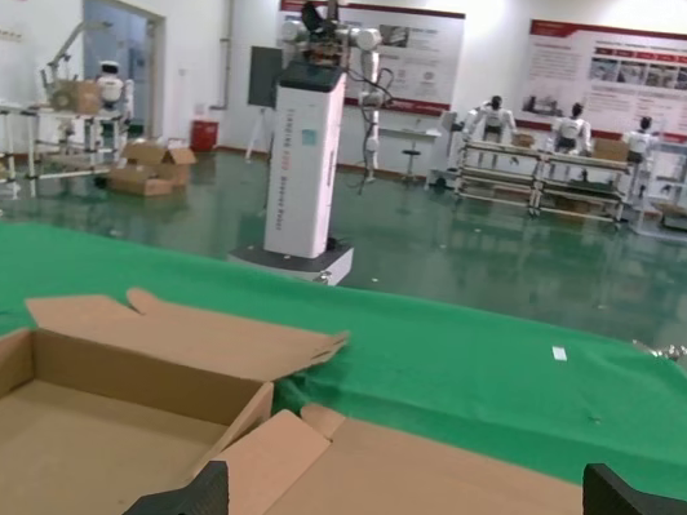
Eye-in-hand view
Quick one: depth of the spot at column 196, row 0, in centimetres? ~651.1 centimetres
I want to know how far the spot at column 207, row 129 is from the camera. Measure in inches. ~271.3 inches
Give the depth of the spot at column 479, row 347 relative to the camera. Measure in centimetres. ~67.3 centimetres
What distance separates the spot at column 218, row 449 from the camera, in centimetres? ~35.7 centimetres
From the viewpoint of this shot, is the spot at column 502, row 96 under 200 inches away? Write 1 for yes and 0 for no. 0
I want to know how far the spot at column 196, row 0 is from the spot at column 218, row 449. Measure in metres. ~7.248 metres
